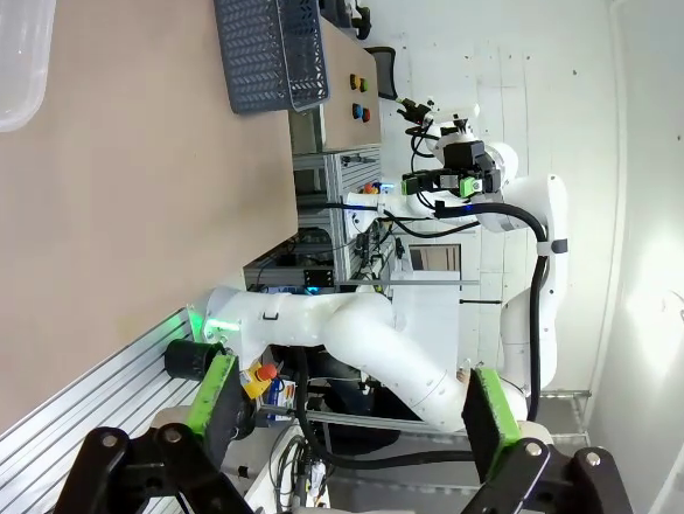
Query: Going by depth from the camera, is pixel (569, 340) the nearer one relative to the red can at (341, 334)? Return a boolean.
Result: I don't see any red can in this image.
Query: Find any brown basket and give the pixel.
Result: I can't see the brown basket here.
